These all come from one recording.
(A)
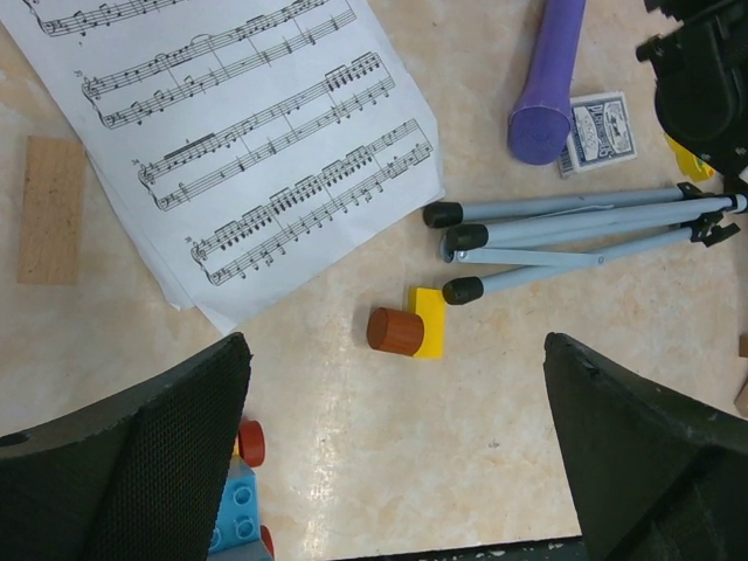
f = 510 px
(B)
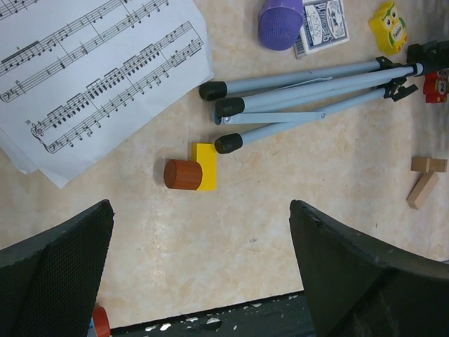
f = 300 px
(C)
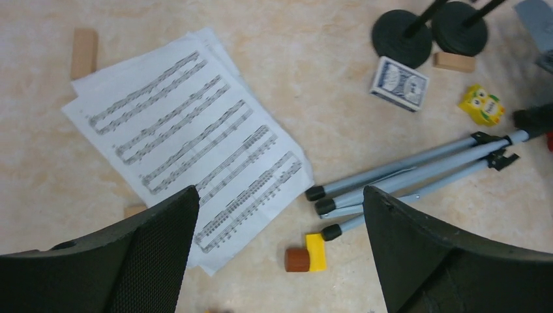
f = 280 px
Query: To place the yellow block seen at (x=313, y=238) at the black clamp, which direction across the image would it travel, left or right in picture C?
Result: right
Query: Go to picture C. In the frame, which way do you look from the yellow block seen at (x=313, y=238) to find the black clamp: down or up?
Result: up
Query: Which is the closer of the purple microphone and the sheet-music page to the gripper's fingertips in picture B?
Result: the sheet-music page
